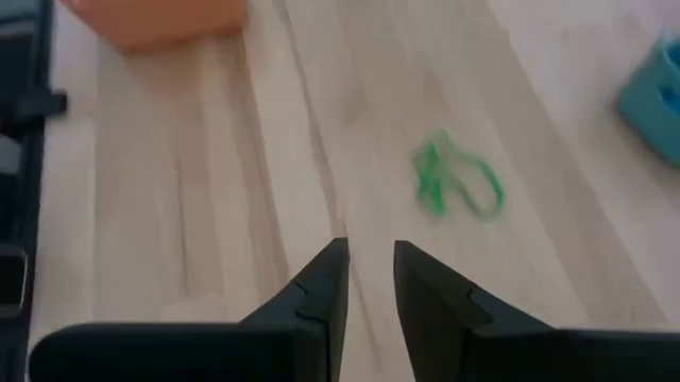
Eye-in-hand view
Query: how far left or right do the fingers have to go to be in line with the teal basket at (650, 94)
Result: 8 in to the right
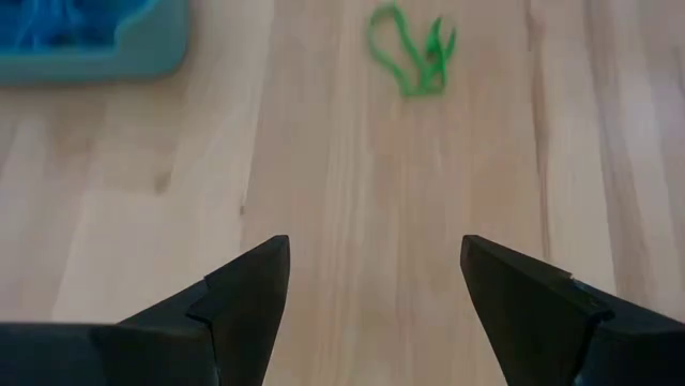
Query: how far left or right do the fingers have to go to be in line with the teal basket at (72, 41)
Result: 6 in to the left
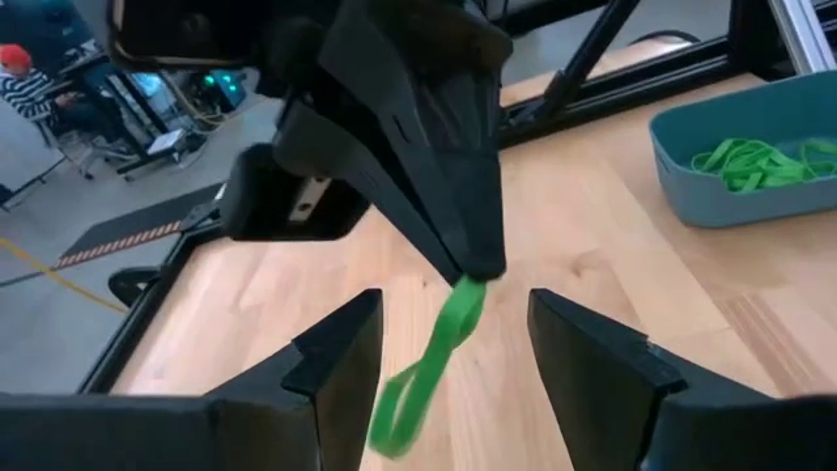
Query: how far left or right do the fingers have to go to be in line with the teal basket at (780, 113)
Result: 11 in to the right
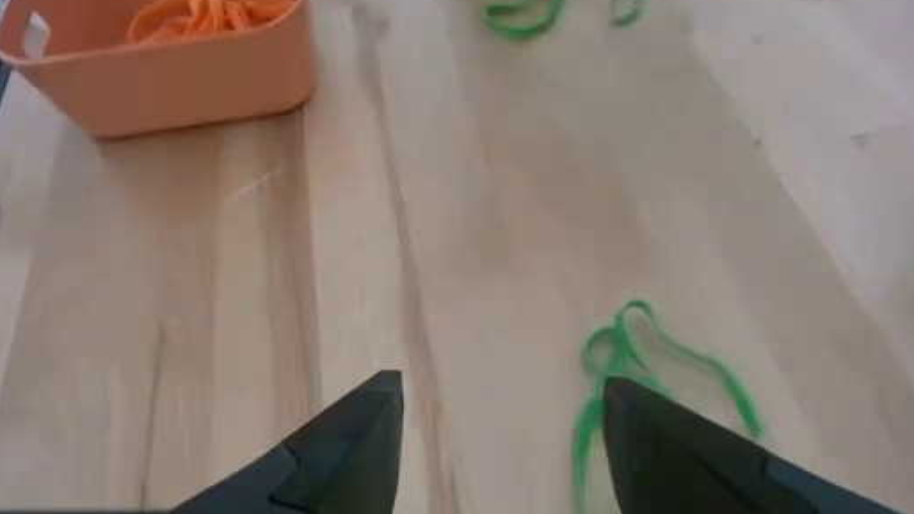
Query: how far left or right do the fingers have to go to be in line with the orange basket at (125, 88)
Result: 7 in to the left
